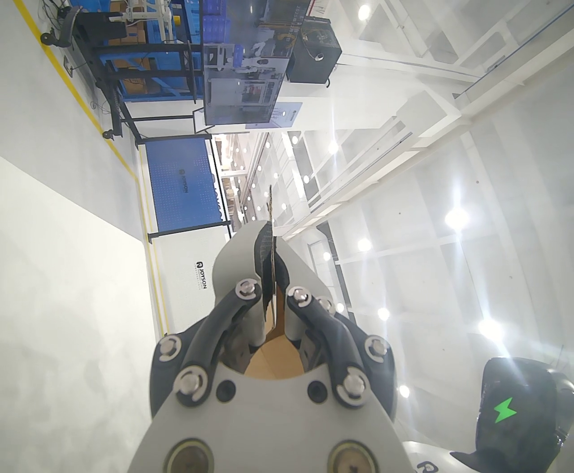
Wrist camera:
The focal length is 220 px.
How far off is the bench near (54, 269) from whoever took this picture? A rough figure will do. 1 foot.
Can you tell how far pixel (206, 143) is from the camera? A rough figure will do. 12 feet.
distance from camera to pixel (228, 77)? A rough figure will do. 7 feet.
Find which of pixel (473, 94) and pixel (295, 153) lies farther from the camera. Pixel (295, 153).
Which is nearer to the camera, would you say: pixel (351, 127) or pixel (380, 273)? Pixel (351, 127).
